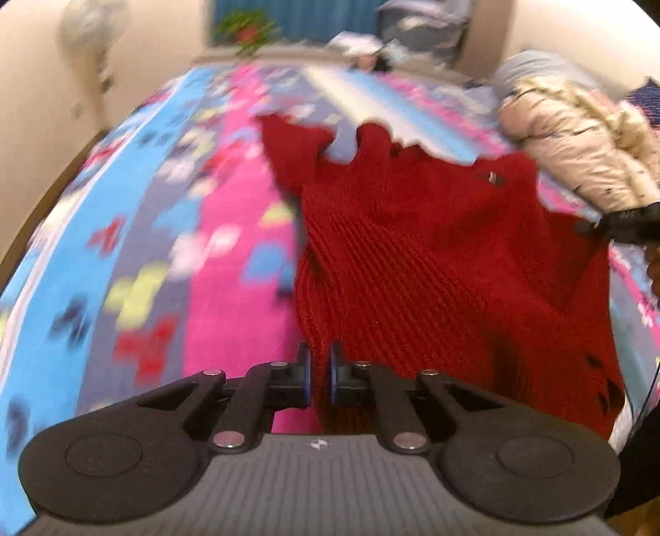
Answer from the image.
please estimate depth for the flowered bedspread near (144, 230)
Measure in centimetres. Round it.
31 centimetres
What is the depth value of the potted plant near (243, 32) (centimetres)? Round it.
151 centimetres
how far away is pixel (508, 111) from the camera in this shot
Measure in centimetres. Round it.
80 centimetres
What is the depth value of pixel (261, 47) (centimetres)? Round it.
154 centimetres
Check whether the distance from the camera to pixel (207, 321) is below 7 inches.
no
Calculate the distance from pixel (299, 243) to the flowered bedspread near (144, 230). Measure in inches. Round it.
7 inches
